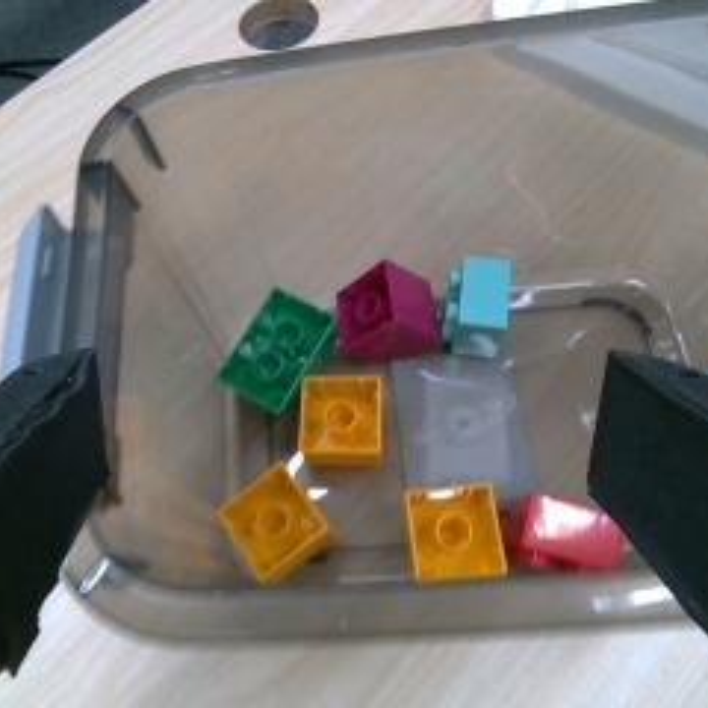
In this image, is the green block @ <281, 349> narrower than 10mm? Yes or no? No
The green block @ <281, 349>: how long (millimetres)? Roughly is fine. 49
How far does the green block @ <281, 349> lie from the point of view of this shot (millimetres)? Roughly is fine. 272
